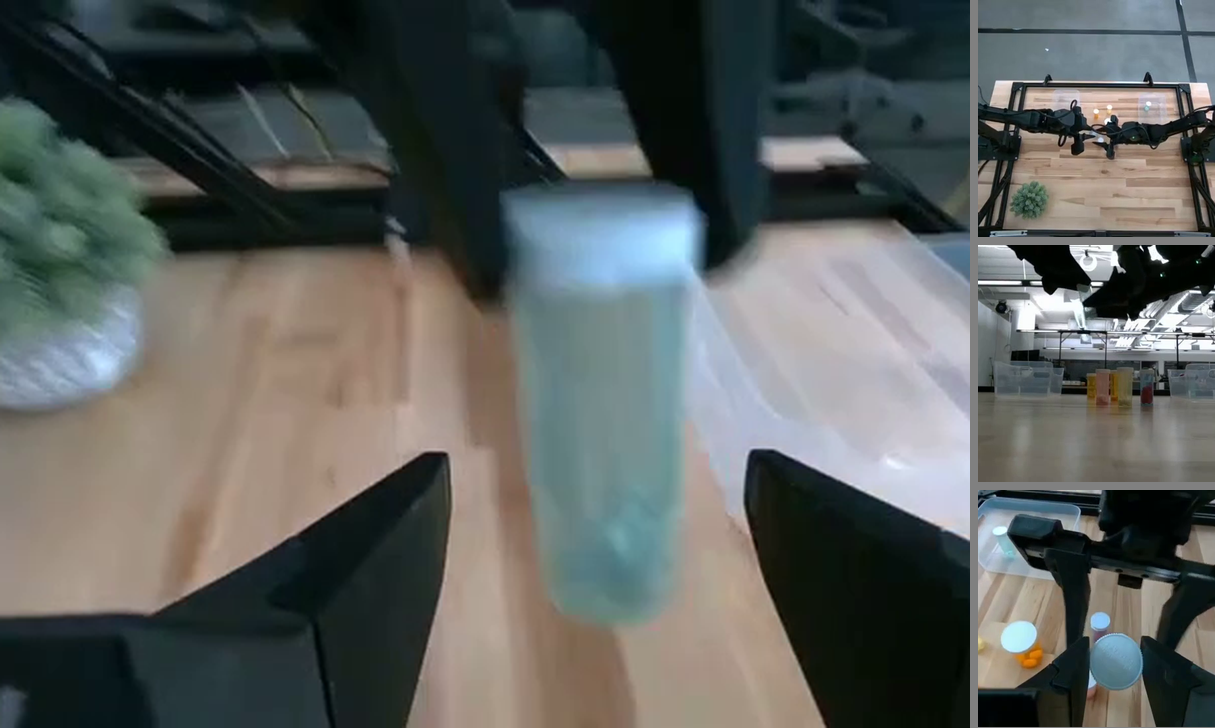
| end effector tip to the pale greenish medicine bottle at (604, 405) distance | 2 cm |
